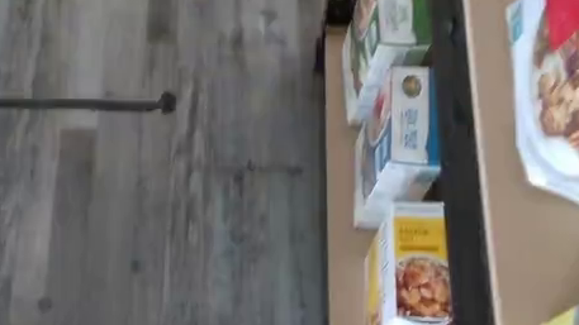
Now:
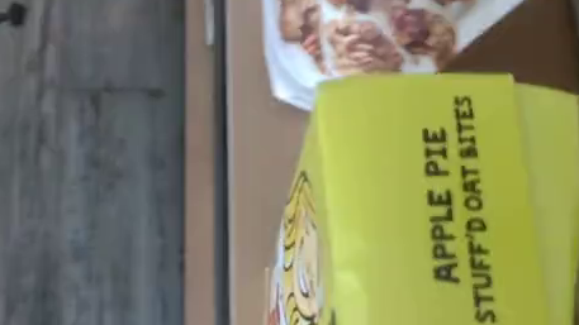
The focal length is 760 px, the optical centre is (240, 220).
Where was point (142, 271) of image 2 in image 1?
out of view
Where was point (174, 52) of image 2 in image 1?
[311, 134]
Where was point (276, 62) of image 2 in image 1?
[534, 153]
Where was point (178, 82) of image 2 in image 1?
[316, 162]
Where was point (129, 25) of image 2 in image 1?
[270, 110]
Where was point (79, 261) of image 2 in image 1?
out of view
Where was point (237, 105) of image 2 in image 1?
[491, 192]
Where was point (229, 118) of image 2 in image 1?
[485, 203]
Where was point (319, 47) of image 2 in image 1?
out of view
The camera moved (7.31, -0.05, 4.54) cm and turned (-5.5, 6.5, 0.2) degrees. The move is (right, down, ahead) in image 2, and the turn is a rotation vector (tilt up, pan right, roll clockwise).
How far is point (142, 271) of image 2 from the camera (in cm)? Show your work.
Match in image 1: out of view, so can't triangulate
Estimated depth ≈ 101.1 cm
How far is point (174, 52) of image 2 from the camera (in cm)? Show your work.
Match in image 1: (311, 134)
Lens distortion: small
Corrected for the turn = (311, 134) rotated by (5.5, -6.5, -0.2) degrees = (225, 59)
Shift in x = 225 - 174 = 51 px
Pixels from centre = 225 - 240 = -15 px
Depth = (focal length × move right - pixels from centre × move ahead) / shift = (760 × 7.31 - (-15) × 4.54) / 51 = (5555.6 - (-68.1)) / 51 = 5623.7 / 51 = 110.3 cm
